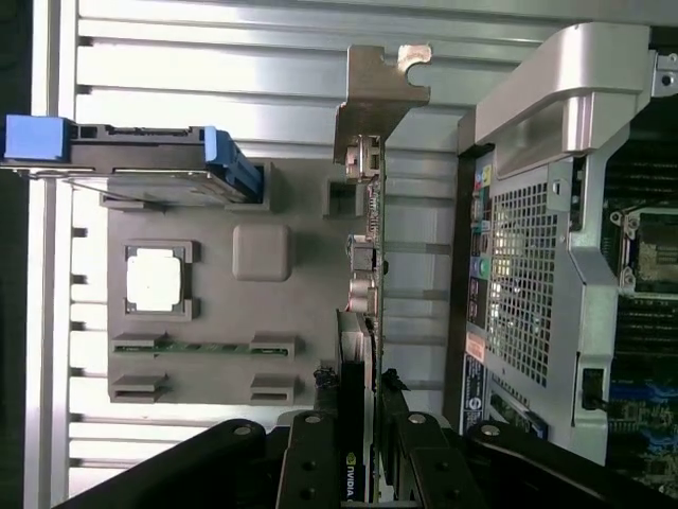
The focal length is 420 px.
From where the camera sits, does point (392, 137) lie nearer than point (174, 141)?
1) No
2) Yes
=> 1)
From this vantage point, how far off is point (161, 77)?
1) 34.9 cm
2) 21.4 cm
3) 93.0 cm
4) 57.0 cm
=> 1)
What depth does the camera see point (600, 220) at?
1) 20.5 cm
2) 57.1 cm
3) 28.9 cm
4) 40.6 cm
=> 1)
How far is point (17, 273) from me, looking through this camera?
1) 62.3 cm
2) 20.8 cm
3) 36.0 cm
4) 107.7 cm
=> 3)
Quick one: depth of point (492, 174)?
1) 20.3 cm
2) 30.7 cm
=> 2)
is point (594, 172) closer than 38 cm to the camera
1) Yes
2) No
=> 1)
